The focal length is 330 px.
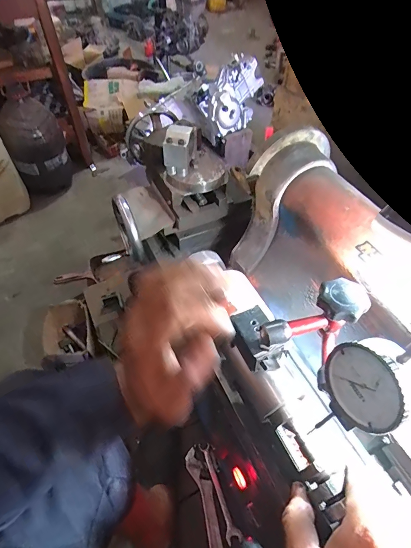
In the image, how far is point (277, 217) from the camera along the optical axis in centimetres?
49.2

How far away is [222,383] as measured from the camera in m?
0.486

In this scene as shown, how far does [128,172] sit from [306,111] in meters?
1.182

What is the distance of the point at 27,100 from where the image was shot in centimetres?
138.6

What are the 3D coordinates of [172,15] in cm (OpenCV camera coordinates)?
(-20.7, -163.3, 209.2)

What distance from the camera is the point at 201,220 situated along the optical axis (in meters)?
0.637

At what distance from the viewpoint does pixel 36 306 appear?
1.218 metres

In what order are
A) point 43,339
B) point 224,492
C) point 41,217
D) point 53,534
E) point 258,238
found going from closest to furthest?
point 53,534
point 258,238
point 224,492
point 43,339
point 41,217

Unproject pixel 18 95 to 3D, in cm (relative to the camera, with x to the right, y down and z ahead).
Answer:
(-75.8, -72.5, 134.5)

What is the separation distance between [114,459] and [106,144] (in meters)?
1.887

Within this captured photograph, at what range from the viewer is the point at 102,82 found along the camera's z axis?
199.9 centimetres

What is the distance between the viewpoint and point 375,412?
8.17 inches

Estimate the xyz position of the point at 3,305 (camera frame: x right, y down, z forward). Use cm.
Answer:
(-78.2, 12.2, 128.0)

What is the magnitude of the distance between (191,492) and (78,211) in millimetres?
1166

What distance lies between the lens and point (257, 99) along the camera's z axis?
2.323 metres

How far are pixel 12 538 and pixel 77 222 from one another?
1.285 metres

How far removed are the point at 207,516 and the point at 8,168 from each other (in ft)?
4.739

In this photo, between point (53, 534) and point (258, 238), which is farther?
point (258, 238)

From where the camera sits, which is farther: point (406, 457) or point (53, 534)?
point (406, 457)

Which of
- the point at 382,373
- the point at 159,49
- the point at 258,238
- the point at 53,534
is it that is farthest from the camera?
the point at 159,49

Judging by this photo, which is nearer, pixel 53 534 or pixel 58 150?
pixel 53 534

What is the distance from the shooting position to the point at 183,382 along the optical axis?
248 mm

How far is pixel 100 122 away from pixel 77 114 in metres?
0.129
